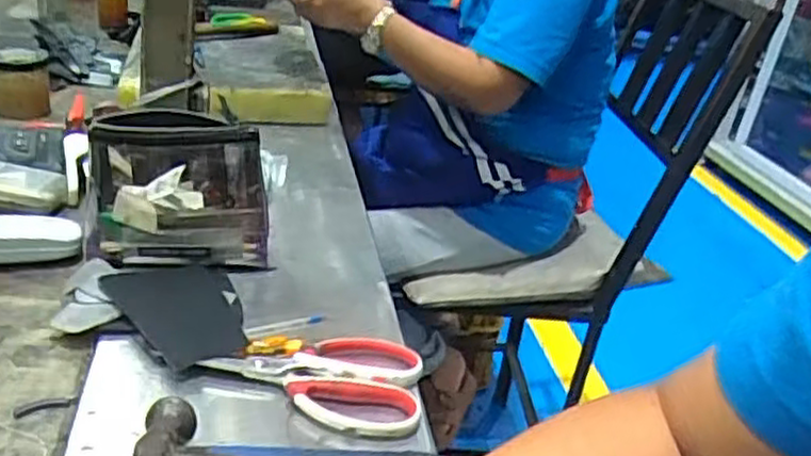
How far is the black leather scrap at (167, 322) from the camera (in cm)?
68.5
